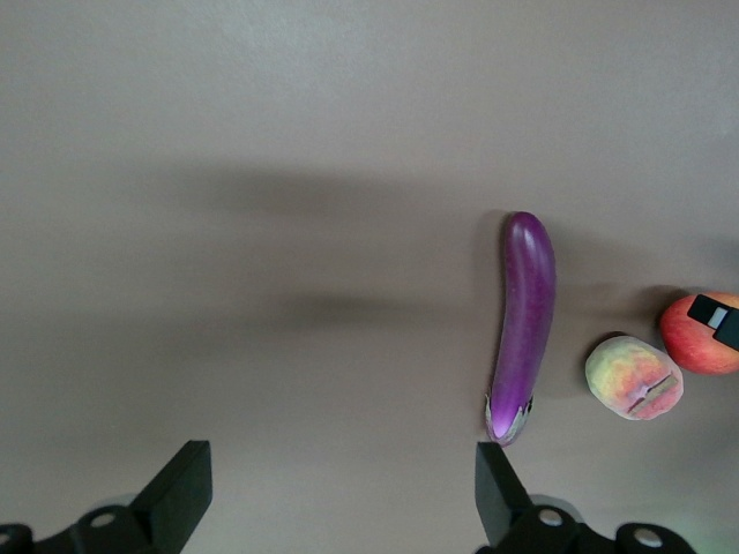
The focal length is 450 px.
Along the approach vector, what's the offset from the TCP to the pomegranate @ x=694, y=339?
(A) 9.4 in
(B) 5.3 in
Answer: A
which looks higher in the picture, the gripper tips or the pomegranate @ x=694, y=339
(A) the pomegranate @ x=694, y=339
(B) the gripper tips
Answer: A
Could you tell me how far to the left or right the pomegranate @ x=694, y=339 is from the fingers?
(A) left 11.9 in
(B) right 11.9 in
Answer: B
